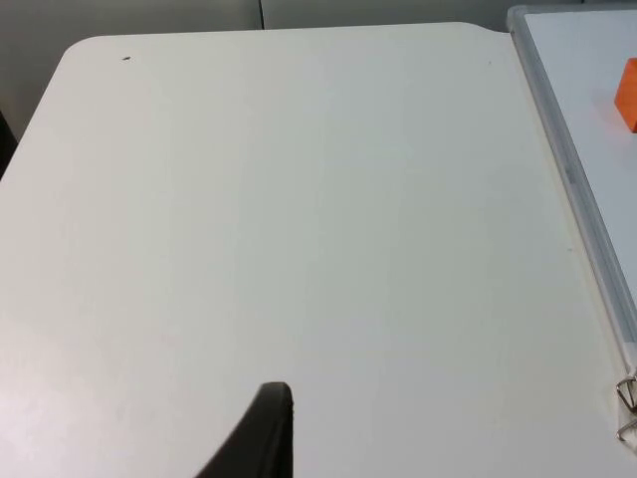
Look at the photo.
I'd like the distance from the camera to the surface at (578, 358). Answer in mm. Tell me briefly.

The depth of the surface at (578, 358) is 439 mm.

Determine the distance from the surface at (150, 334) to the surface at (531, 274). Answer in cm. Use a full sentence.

The vector from the surface at (150, 334) to the surface at (531, 274) has a length of 30.3 cm.

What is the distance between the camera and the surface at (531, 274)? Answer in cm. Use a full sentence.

The surface at (531, 274) lies at roughly 49.0 cm from the camera.

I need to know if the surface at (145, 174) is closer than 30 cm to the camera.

No

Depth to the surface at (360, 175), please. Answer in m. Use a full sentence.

From where the picture was taken, the surface at (360, 175) is about 0.577 m away.

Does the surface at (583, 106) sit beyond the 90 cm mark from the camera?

No

